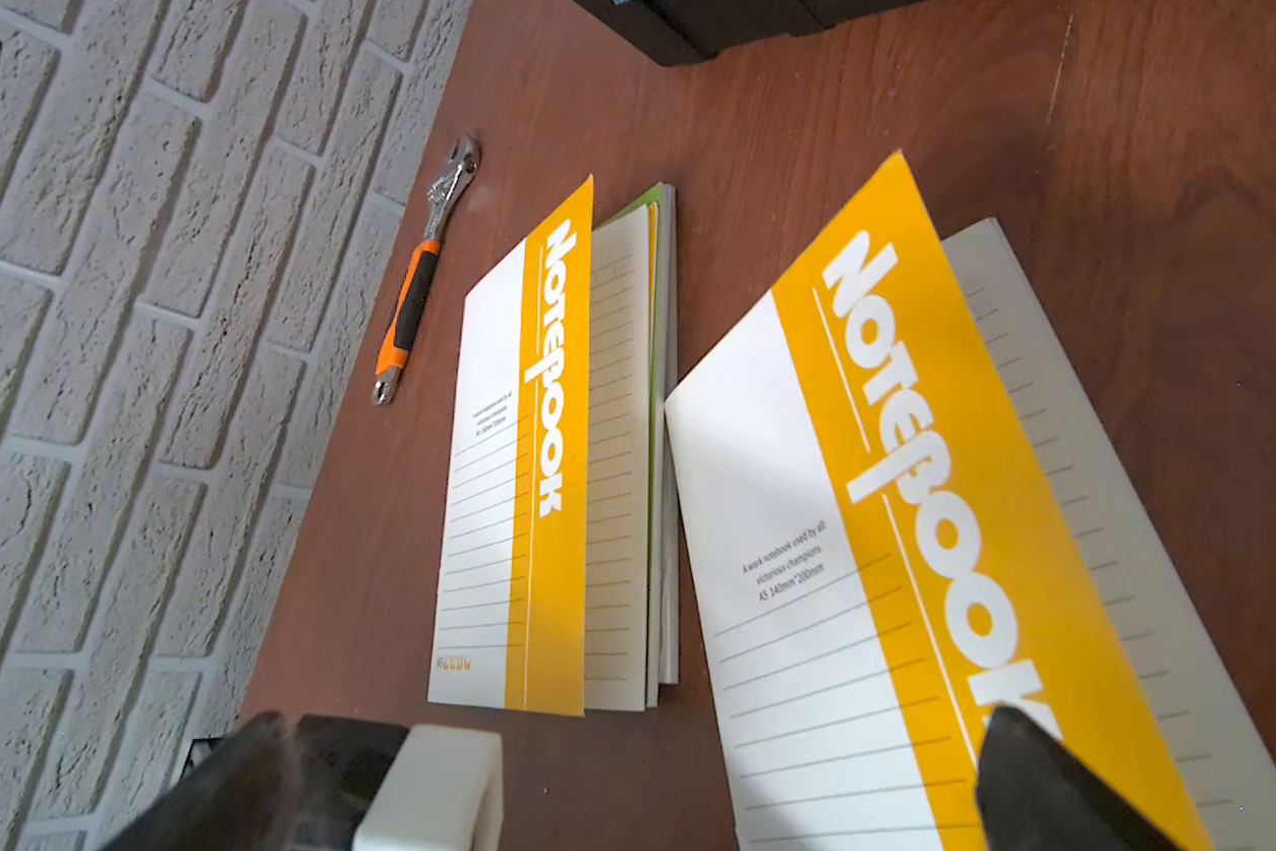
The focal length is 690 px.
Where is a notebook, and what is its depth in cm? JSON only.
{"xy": [929, 561], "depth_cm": 19.0}
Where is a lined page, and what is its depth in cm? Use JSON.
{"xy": [624, 273], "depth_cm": 31.8}
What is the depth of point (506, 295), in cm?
35.1
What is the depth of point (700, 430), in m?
0.275
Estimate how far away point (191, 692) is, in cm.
58.5
